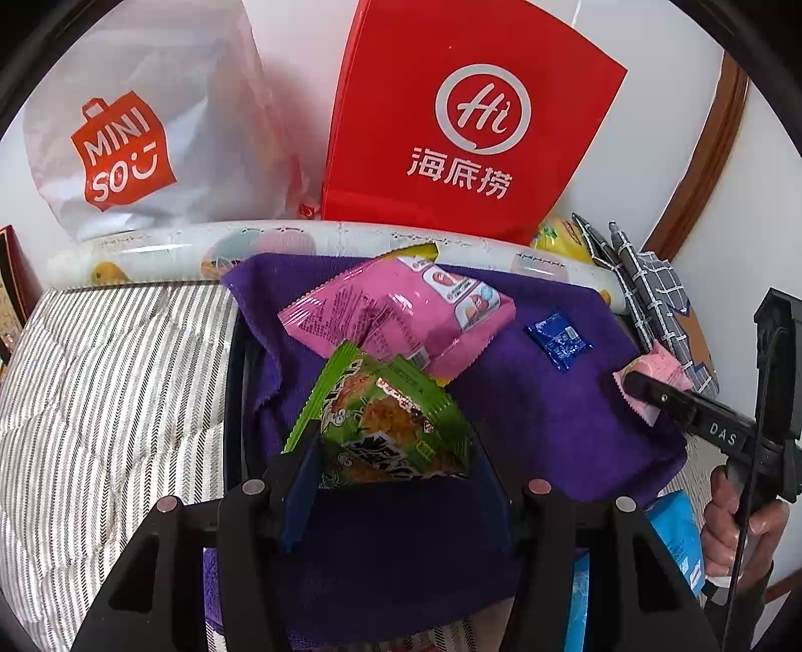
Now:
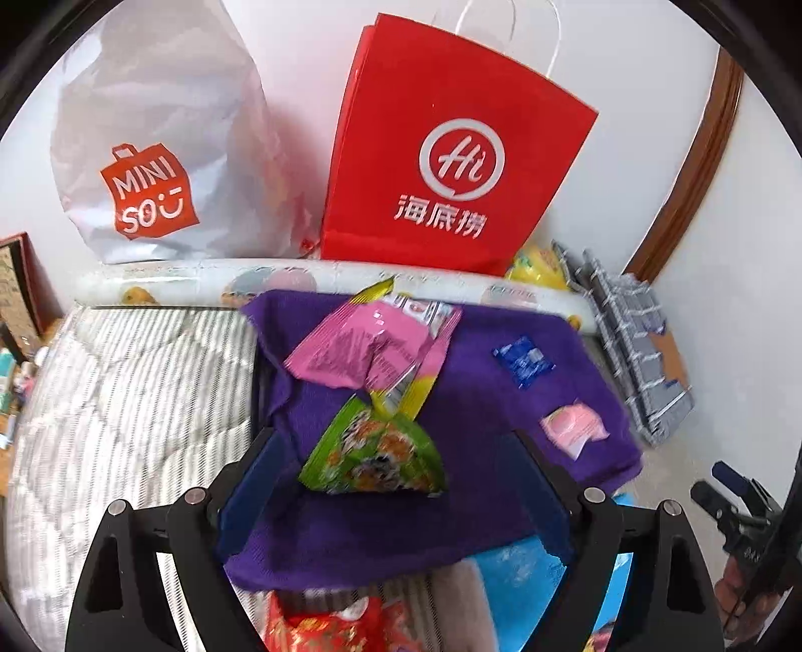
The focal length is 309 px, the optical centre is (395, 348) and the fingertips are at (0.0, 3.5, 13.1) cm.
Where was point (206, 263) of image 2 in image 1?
[185, 228]
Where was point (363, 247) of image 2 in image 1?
[370, 208]
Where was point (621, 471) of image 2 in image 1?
[669, 463]
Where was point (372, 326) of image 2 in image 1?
[378, 288]
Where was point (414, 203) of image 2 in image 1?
[430, 157]
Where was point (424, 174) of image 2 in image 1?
[441, 124]
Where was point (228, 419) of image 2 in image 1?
[205, 417]
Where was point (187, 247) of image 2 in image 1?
[164, 212]
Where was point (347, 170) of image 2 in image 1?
[352, 119]
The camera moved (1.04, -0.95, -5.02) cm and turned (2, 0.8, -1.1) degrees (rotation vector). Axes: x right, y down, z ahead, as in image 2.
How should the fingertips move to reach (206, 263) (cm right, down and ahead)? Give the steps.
In image 1: (185, 228)
Lens distortion: too large to triangulate
Depth by eye ≈ 22.2 cm
Right of the camera ≈ -16.3 cm
Down from the camera ≈ -7.4 cm
Offset = (right, down, depth) - fingertips = (-16.3, -7.4, 22.2) - (0.0, 3.5, 13.1) = (-16.3, -10.9, 9.1) cm
Would the fingertips close on that exact spot? no
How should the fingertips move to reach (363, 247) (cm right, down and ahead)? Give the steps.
In image 1: (370, 208)
Lens distortion: too large to triangulate
Depth by eye ≈ 30.7 cm
Right of the camera ≈ -3.4 cm
Down from the camera ≈ -10.5 cm
Offset = (right, down, depth) - fingertips = (-3.4, -10.5, 30.7) - (0.0, 3.5, 13.1) = (-3.4, -14.0, 17.6) cm
Would the fingertips close on that exact spot? no
